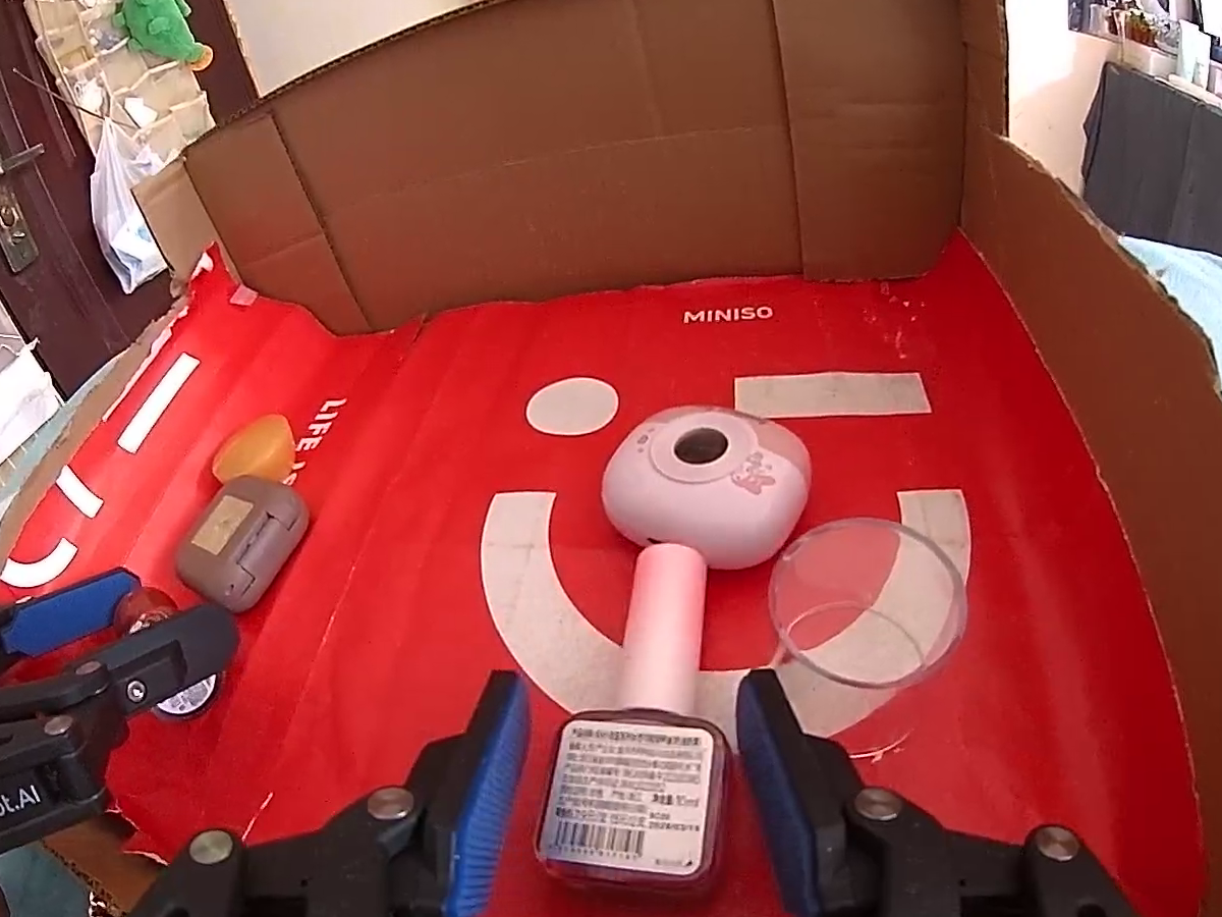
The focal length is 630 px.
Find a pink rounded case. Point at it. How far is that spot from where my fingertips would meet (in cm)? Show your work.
Where the fingertips would meet: pixel (635, 701), depth: about 12.9 cm
Pink rounded case: pixel (708, 484), depth: about 14.6 cm
Ahead = object depth - fingertip depth = 14.6 - 12.9 = 1.7 cm
Right of the fingertips: about 1.7 cm
Down from the fingertips: about -4.7 cm
Distance = sqrt(ahead^2 + right^2 + down^2) = sqrt(1.7^2 + 1.7^2 + (-4.7)^2) = 5.3 cm
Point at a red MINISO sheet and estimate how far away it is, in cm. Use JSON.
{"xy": [731, 316], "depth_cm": 23.3}
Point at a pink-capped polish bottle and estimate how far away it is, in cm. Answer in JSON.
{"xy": [634, 800], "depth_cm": 10.5}
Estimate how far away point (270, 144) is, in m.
0.209
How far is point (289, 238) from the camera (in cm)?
24.8
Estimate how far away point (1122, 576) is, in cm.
10.9
